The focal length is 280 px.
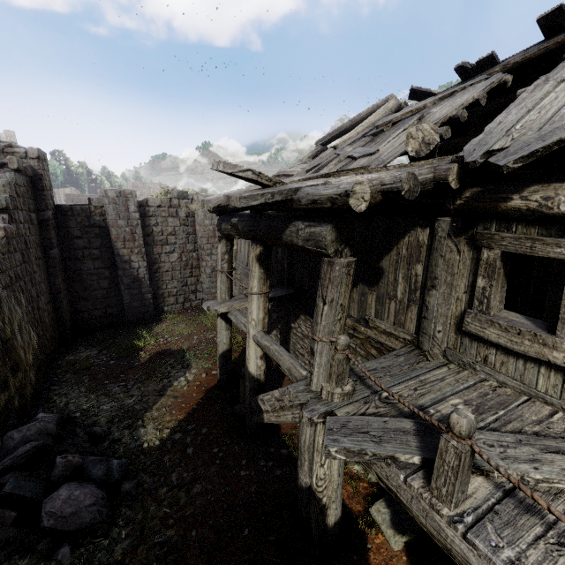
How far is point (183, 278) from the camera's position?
1584 cm

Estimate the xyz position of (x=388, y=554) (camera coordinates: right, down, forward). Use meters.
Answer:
(1.53, 3.92, 4.07)

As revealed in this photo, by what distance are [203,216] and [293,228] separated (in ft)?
41.4

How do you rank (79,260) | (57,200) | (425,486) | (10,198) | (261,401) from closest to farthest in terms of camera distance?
(425,486) → (261,401) → (10,198) → (79,260) → (57,200)

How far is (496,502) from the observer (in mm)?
2346

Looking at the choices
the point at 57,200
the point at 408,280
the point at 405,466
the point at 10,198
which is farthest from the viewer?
the point at 57,200

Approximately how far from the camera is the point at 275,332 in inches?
392

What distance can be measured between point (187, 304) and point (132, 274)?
355 centimetres

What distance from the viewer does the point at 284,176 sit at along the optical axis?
34.2 feet

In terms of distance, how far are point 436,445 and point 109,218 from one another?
1426 centimetres

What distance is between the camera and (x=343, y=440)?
9.71 feet

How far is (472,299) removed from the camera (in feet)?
13.9

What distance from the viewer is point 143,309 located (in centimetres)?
1433

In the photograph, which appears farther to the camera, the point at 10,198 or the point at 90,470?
the point at 10,198

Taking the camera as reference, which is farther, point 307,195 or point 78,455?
point 78,455

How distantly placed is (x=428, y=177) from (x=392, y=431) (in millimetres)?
3269

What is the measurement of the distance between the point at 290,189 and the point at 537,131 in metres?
2.95

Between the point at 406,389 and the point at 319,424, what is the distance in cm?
127

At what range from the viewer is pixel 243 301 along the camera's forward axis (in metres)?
7.32

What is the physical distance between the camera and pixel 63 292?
11555 mm

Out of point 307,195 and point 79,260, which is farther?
point 79,260

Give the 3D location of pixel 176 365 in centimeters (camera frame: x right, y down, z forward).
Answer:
(-361, 283, 958)

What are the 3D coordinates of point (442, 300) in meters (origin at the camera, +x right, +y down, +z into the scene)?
(2.54, 0.29, 4.47)
